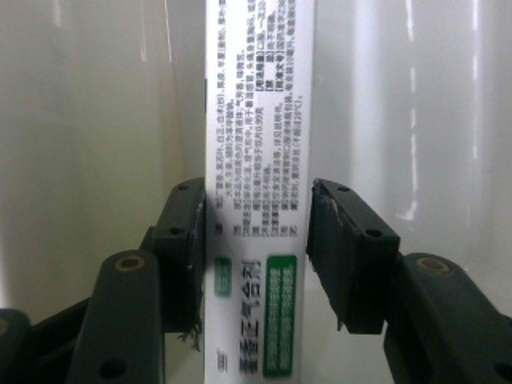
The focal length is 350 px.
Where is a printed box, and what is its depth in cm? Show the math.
Position in the image: (258, 96)
Endpoints: (206, 190), (307, 192)
Span in the image = √((307 − 206)² + (192 − 190)²) = 101 px
Actual span ≈ 2.6 cm
Distance from the camera = focal length × actual span ÷ span in the image = 350 × 2.6 ÷ 101 = 9.0 cm
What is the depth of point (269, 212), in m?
0.088
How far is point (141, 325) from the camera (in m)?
0.055
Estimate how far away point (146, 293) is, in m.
0.063
